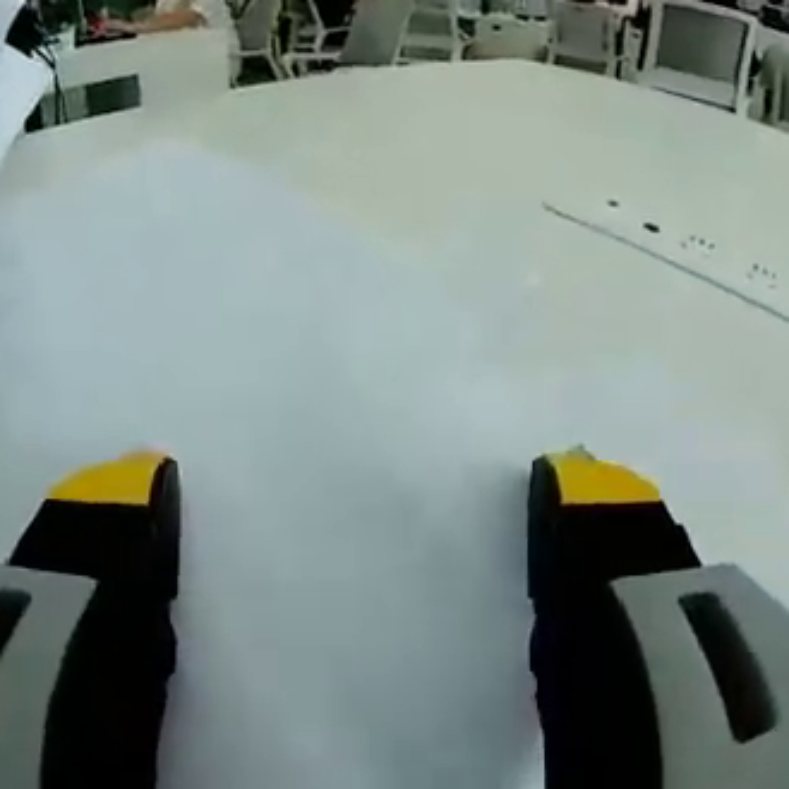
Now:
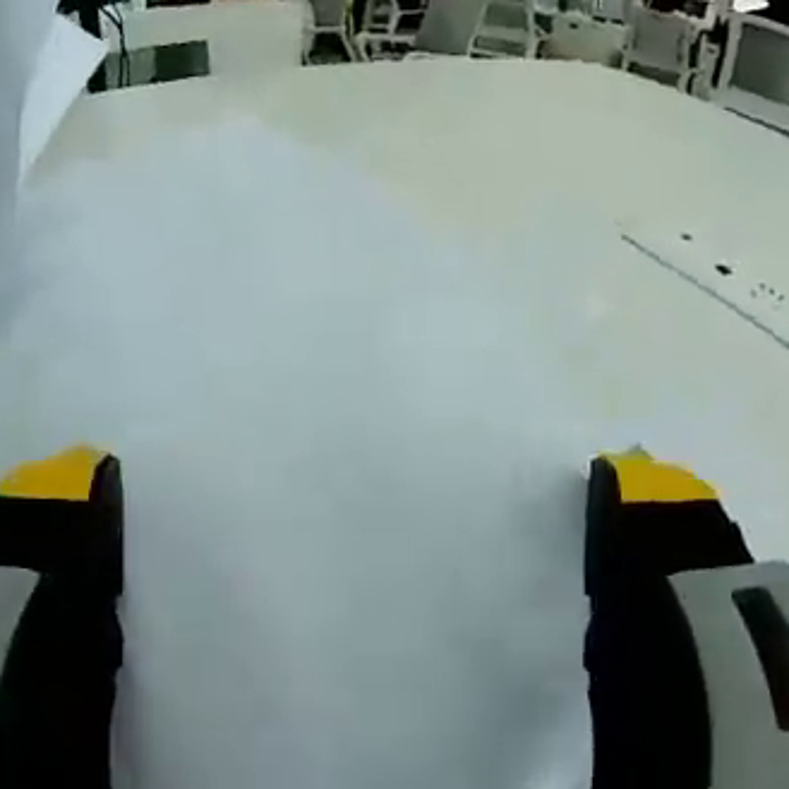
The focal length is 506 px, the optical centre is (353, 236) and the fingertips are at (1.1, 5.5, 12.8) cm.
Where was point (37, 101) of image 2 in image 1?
out of view
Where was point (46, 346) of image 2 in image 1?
[1, 377]
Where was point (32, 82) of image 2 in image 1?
out of view
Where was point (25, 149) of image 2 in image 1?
out of view
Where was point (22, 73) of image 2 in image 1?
out of view
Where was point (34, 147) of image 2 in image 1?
out of view
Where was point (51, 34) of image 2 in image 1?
[2, 60]
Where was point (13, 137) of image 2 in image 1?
out of view
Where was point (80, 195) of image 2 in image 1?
[23, 231]
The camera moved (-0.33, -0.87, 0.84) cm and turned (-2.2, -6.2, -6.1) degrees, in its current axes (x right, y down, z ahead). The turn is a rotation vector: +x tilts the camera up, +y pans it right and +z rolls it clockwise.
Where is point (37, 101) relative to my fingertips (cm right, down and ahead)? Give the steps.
In image 1: out of view, so can't triangulate
Estimated depth ≈ 15.3 cm
Right of the camera ≈ -11.5 cm
Down from the camera ≈ -4.9 cm
From the fingertips = (right, down, depth) − fingertips = (-11.5, -4.9, 15.3) − (1.1, 5.5, 12.8) = (-12.6, -10.4, 2.5) cm
Would the fingertips close on that exact spot? no
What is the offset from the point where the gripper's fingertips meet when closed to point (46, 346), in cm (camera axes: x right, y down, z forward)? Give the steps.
In image 1: (1, 377)
Lens distortion: noticeable, but triangulation still works here
Without the rotation = (1, 377) rotated by (2.2, 6.2, 6.1) degrees = (68, 315)
Disparity in y = 315 − 346 = -31 px
Pixels from centre = 315 − 236 = 79 px
Depth = (focal length × move down − pixels from centre × move ahead) ÷ disparity = (506 × (-0.87) − 79 × 0.84) ÷ (-31) = (-440.22 − 66.36) ÷ (-31) = -506.58 ÷ (-31) = 16.3 cm
Right of the camera ≈ -11.6 cm
Down from the camera ≈ 4.2 cm
From the fingertips = (right, down, depth) − fingertips = (-11.6, 4.2, 16.3) − (1.1, 5.5, 12.8) = (-12.7, -1.3, 3.5) cm
Would the fingertips close on that exact spot? no
